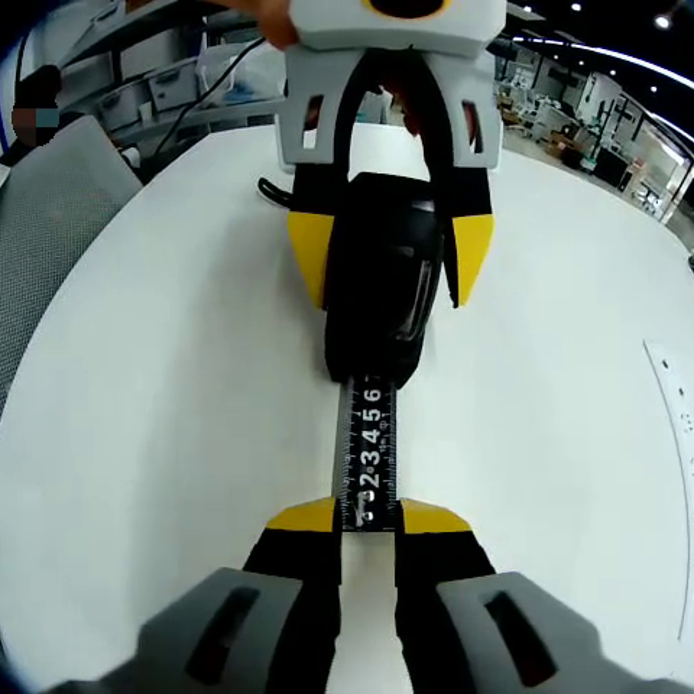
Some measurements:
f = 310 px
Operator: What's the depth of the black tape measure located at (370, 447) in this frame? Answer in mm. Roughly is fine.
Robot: 126
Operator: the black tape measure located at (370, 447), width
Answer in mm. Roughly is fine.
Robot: 22
